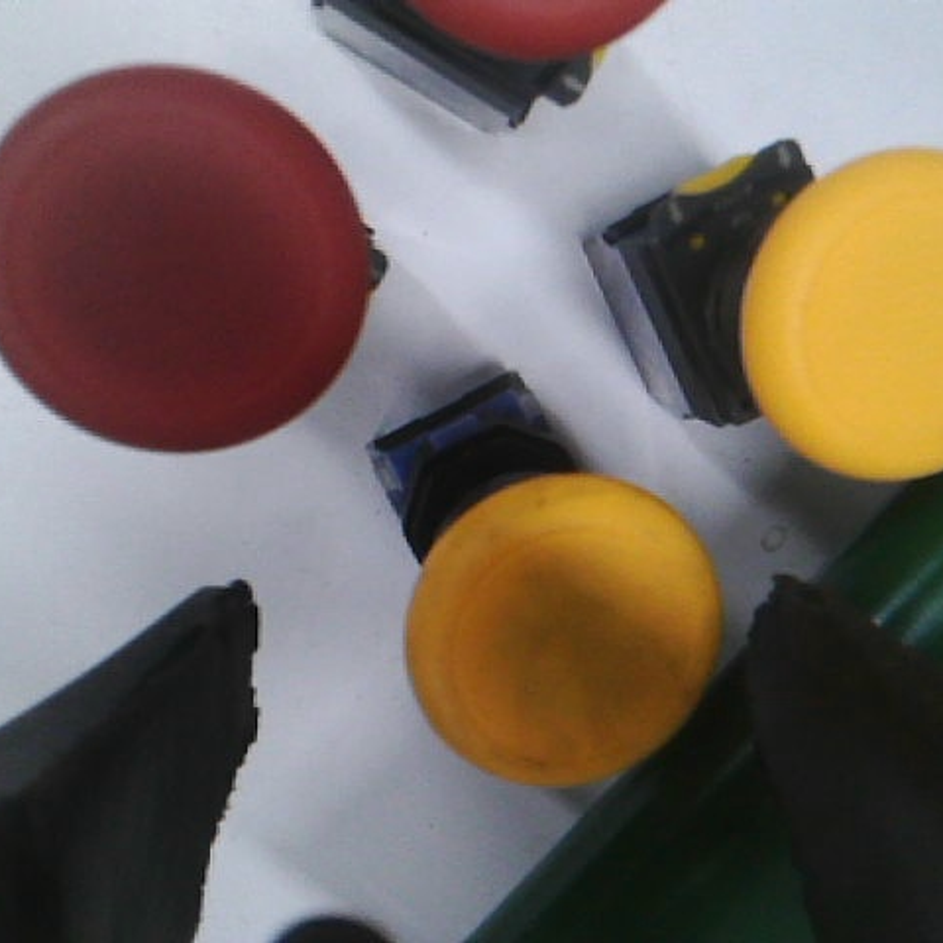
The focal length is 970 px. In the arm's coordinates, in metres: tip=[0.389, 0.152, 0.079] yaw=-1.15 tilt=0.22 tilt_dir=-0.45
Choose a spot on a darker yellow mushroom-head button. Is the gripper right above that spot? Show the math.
Darker yellow mushroom-head button: at (562, 625)
Going straight down, the gripper lands at: (506, 707)
Error right in the image ≈ 0.005 m
Error up in the image ≈ 0.012 m
Image right, in the arm's axes = (cos(yaw), sin(yaw)) = (cos(-1.15), sin(-1.15)) = (0.408, -0.913)
Image up, in the arm's axes = (-sin(yaw), cos(yaw)) = (0.913, 0.408)
Move = error right × image right + error up × image up = 0.005 × (0.408, -0.913) + 0.012 × (0.913, 0.408) = (0.013, 0.000) m
Target = tip + move = (0.389, 0.152) + (0.013, 0.000) = (0.402, 0.152) m
Length of the move = √(0.013² + 0.000²) = 0.013 m
Lined up (within 0.02 m)? 0.013 < 0.02, so yes
